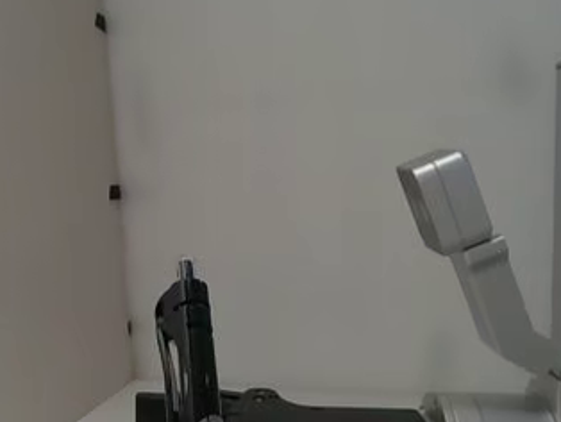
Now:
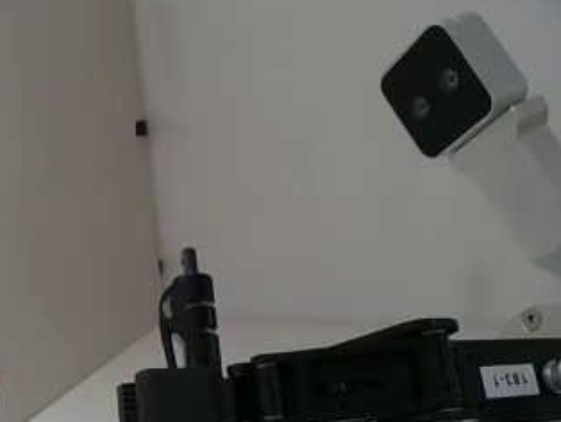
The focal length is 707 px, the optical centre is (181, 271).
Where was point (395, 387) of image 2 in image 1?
moved
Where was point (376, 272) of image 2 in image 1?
[340, 340]
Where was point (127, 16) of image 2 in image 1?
[105, 86]
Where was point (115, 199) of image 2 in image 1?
[87, 261]
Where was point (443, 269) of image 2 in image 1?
[405, 338]
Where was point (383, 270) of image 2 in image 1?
[347, 338]
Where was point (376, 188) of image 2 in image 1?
[341, 259]
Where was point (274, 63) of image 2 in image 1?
[245, 136]
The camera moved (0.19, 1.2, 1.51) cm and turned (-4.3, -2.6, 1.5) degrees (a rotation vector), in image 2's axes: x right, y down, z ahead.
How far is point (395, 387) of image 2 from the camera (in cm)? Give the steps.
In image 1: it moved, so can't triangulate
Depth by eye ~ 19.4 cm
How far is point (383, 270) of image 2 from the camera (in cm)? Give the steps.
In image 1: (347, 338)
Lens distortion: small
Corrected for the turn = (347, 338) rotated by (4.3, 2.6, -1.5) degrees = (382, 280)
Shift in y = 280 - 270 = 10 px
Pixels from centre = 280 - 271 = 9 px
Depth = (focal length * move down - pixels from centre * move ahead) / shift = (707 * 1.2 - 9 * 1.51) / 10 = (848.4 - 13.59) / 10 = 834.81 / 10 = 83.5 cm
